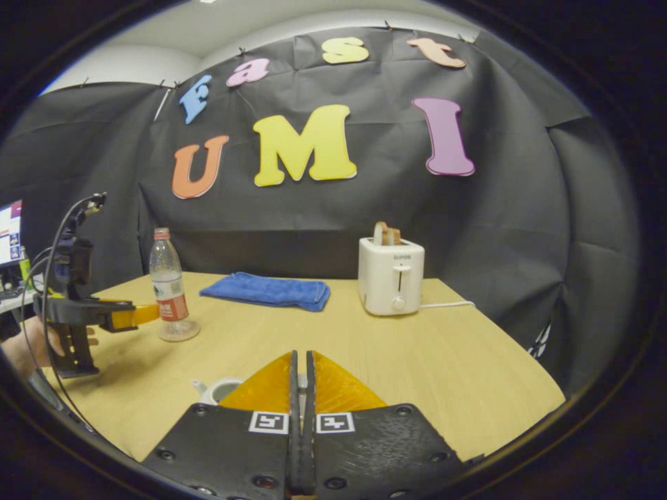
Q1. Estimate, in the real 3D scene, the distance from the spot at (299, 278) to the spot at (249, 205). Round it.
A1. About 36 centimeters.

Q2. Please report the distance between the lens and the spot at (207, 123). Round it.
A2. About 85 centimeters.

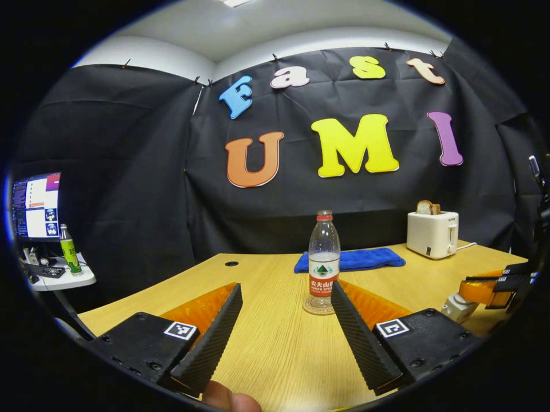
Q3. Estimate, in the real 3D scene, the distance from the spot at (164, 246) to the spot at (158, 229). Round it.
A3. About 10 centimeters.

Q4. Please report the distance between the lens and the spot at (202, 145). Round it.
A4. About 90 centimeters.

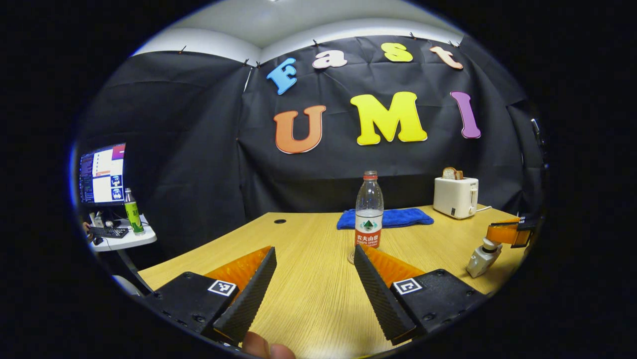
Q5. Estimate, in the real 3D scene, the distance from the spot at (202, 253) to the spot at (359, 124). Round it.
A5. About 82 centimeters.

Q6. Please report the distance between the lens and the spot at (307, 136). Round it.
A6. About 75 centimeters.

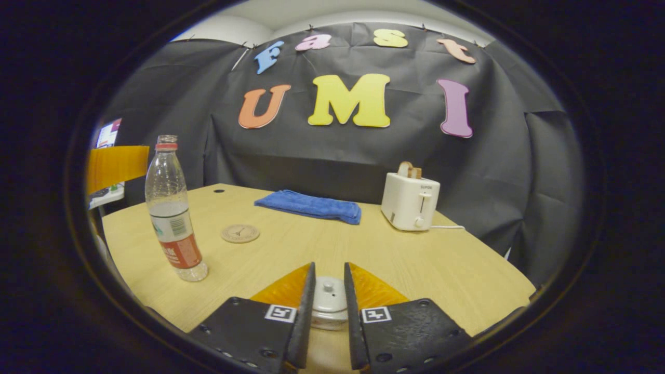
Q7. Estimate, in the real 3D scene, the distance from the spot at (413, 173) to the spot at (382, 173). Round it.
A7. About 19 centimeters.

Q8. Please report the distance between the lens and the spot at (412, 298). Round it.
A8. About 19 centimeters.

